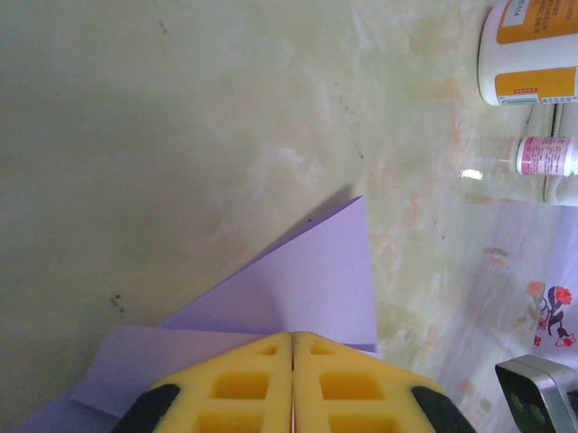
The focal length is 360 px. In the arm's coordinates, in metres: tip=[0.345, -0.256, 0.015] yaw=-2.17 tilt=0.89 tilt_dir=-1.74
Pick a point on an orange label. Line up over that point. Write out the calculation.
Orange label: at (546, 86)
Going straight down, the gripper lands at: (291, 326)
Error right in the picture ≈ 0.138 m
Error up in the picture ≈ 0.078 m
Picture right, in the arm's axes = (cos(yaw), sin(yaw)) = (cos(-2.17), sin(-2.17)) = (-0.564, -0.826)
Picture up, in the arm's axes = (-sin(yaw), cos(yaw)) = (0.826, -0.564)
Move = error right · picture right + error up · picture up = 0.138 · (-0.564, -0.826) + 0.078 · (0.826, -0.564) = (-0.013, -0.158) m
New position = tip + move = (0.345, -0.256) + (-0.013, -0.158) = (0.332, -0.414) m
Distance to move = √((-0.013)² + (-0.158)²) = 0.159 m
Lined up already (within 0.02 m)? 0.159 ≥ 0.02, so no
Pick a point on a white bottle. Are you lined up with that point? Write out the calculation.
White bottle: at (528, 47)
Going straight down, the gripper lands at: (291, 326)
Error right in the picture ≈ 0.130 m
Error up in the picture ≈ 0.094 m
Picture right, in the arm's axes = (cos(yaw), sin(yaw)) = (cos(-2.17), sin(-2.17)) = (-0.564, -0.826)
Picture up, in the arm's axes = (-sin(yaw), cos(yaw)) = (0.826, -0.564)
Move = error right · picture right + error up · picture up = 0.130 · (-0.564, -0.826) + 0.094 · (0.826, -0.564) = (0.004, -0.160) m
New position = tip + move = (0.345, -0.256) + (0.004, -0.160) = (0.349, -0.416) m
Distance to move = √(0.004² + (-0.160)²) = 0.160 m
Lined up (within 0.02 m)? 0.160 ≥ 0.02, so no
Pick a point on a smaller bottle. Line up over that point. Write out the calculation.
Smaller bottle: at (543, 155)
Going straight down, the gripper lands at: (291, 326)
Error right in the picture ≈ 0.250 m
Error up in the picture ≈ 0.046 m
Picture right, in the arm's axes = (cos(yaw), sin(yaw)) = (cos(-2.17), sin(-2.17)) = (-0.564, -0.826)
Picture up, in the arm's axes = (-sin(yaw), cos(yaw)) = (0.826, -0.564)
Move = error right · picture right + error up · picture up = 0.250 · (-0.564, -0.826) + 0.046 · (0.826, -0.564) = (-0.103, -0.232) m
New position = tip + move = (0.345, -0.256) + (-0.103, -0.232) = (0.242, -0.488) m
Distance to move = √((-0.103)² + (-0.232)²) = 0.254 m
Lined up already (within 0.02 m)? 0.254 ≥ 0.02, so no
